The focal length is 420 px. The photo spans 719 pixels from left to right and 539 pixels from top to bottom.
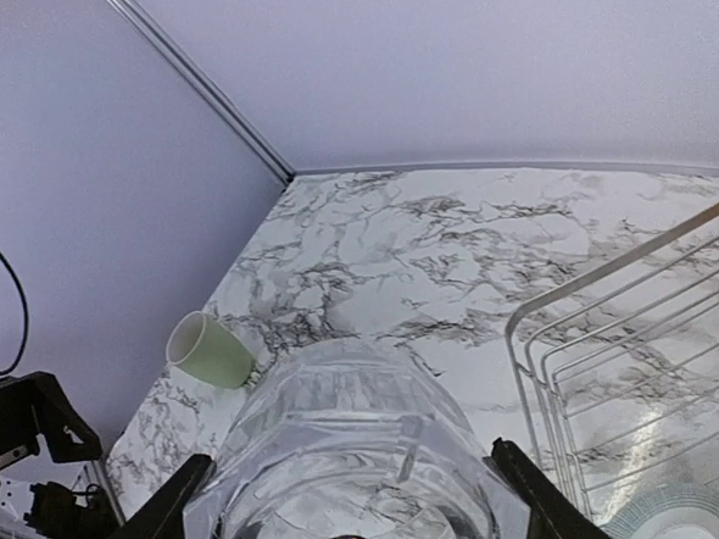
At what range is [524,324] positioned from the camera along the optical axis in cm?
37.4

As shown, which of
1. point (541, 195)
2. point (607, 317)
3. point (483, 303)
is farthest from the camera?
point (541, 195)

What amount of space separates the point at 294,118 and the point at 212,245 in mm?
307

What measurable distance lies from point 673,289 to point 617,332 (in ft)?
0.219

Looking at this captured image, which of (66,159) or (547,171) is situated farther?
(66,159)

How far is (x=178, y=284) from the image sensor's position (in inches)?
30.74

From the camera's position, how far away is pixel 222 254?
2.772 feet

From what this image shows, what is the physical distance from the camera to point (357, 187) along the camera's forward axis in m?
0.685

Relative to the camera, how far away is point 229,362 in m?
0.524

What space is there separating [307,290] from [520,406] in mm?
350

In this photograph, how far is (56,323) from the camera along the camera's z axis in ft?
2.013

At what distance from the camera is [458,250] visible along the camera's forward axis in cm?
47.9

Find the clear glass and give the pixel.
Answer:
[350, 437]

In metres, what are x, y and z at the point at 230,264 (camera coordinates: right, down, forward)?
(-0.271, -0.011, 0.861)

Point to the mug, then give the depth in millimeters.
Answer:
(210,353), 498 millimeters

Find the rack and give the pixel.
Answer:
[642, 340]

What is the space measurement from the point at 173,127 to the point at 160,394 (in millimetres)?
503

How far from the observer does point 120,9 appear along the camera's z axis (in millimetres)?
600

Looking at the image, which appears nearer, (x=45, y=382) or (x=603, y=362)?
(x=45, y=382)

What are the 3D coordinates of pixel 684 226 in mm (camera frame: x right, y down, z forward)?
(314, -40, 321)
